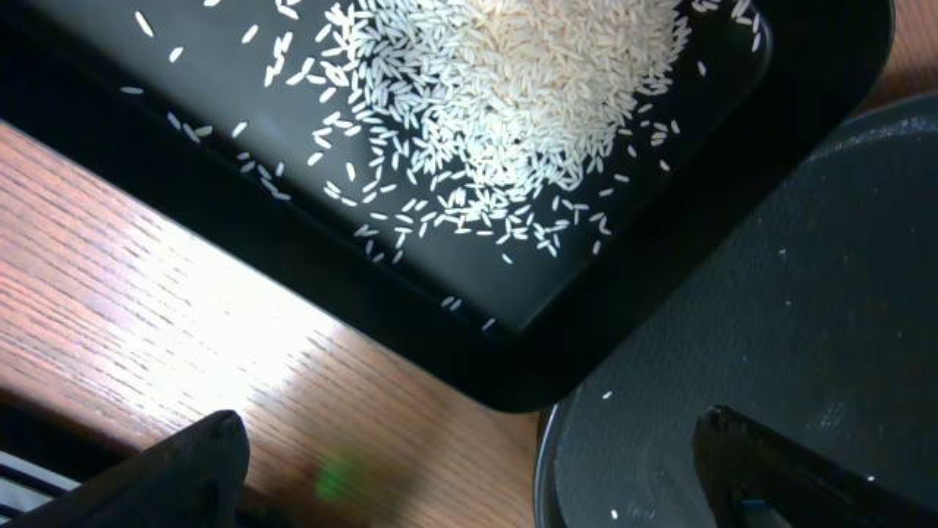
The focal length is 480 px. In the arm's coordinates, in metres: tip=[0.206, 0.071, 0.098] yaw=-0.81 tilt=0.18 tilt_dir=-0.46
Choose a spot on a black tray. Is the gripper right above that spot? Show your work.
Black tray: pixel (756, 112)
Where the gripper would land: (427, 246)
Gap right in the image ~ 0.130 m
Gap up in the image ~ 0.053 m
Image right, in the arm's axes = (cos(yaw), sin(yaw)) = (cos(-0.81), sin(-0.81)) = (0.689, -0.724)
Image up, in the arm's axes = (-sin(yaw), cos(yaw)) = (0.724, 0.689)
Move = gap right * image right + gap up * image up = 0.130 * (0.689, -0.724) + 0.053 * (0.724, 0.689) = (0.128, -0.058) m
New position = tip + move = (0.206, 0.071) + (0.128, -0.058) = (0.334, 0.013) m
Length of the move = sqrt(0.128**2 + (-0.058)**2) = 0.141 m
Lined up (within 0.02 m)? 0.141 >= 0.02, so no
